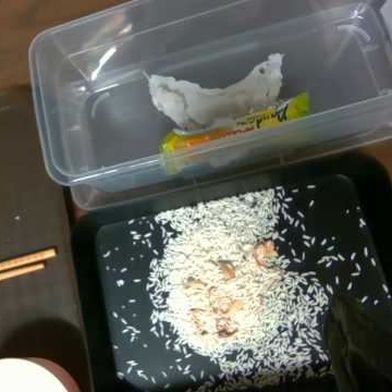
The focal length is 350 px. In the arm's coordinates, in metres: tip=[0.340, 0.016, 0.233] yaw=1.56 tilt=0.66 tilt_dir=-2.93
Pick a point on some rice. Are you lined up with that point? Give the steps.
Rice: at (236, 274)
Going straight down, the gripper lands at: (191, 287)
Gap right in the picture ≈ 0.041 m
Gap up in the picture ≈ 0.011 m
Picture right, in the arm's axes = (cos(yaw), sin(yaw)) = (cos(1.56), sin(1.56)) = (0.011, 1.000)
Picture up, in the arm's axes = (-sin(yaw), cos(yaw)) = (-1.000, 0.011)
Move = gap right · picture right + gap up · picture up = 0.041 · (0.011, 1.000) + 0.011 · (-1.000, 0.011) = (-0.011, 0.041) m
Target = tip + move = (0.340, 0.016) + (-0.011, 0.041) = (0.329, 0.057) m
Length of the move = √((-0.011)² + 0.041²) = 0.042 m
Lined up (within 0.02 m)? 0.042 ≥ 0.02, so no
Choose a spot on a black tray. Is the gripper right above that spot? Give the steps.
Black tray: at (378, 230)
Going straight down, the gripper lands at: (191, 287)
Gap right in the picture ≈ 0.160 m
Gap up in the picture ≈ 0.048 m
Picture right, in the arm's axes = (cos(yaw), sin(yaw)) = (cos(1.56), sin(1.56)) = (0.011, 1.000)
Picture up, in the arm's axes = (-sin(yaw), cos(yaw)) = (-1.000, 0.011)
Move = gap right · picture right + gap up · picture up = 0.160 · (0.011, 1.000) + 0.048 · (-1.000, 0.011) = (-0.046, 0.161) m
Target = tip + move = (0.340, 0.016) + (-0.046, 0.161) = (0.294, 0.177) m
Length of the move = √((-0.046)² + 0.161²) = 0.167 m
Lined up (within 0.02 m)? 0.167 ≥ 0.02, so no
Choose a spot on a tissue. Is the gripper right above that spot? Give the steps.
Tissue: at (215, 92)
Going straight down, the gripper lands at: (191, 287)
Gap right in the picture ≈ 0.028 m
Gap up in the picture ≈ 0.180 m
Picture right, in the arm's axes = (cos(yaw), sin(yaw)) = (cos(1.56), sin(1.56)) = (0.011, 1.000)
Picture up, in the arm's axes = (-sin(yaw), cos(yaw)) = (-1.000, 0.011)
Move = gap right · picture right + gap up · picture up = 0.028 · (0.011, 1.000) + 0.180 · (-1.000, 0.011) = (-0.180, 0.030) m
Target = tip + move = (0.340, 0.016) + (-0.180, 0.030) = (0.160, 0.046) m
Length of the move = √((-0.180)² + 0.030²) = 0.182 m
Lined up (within 0.02 m)? 0.182 ≥ 0.02, so no
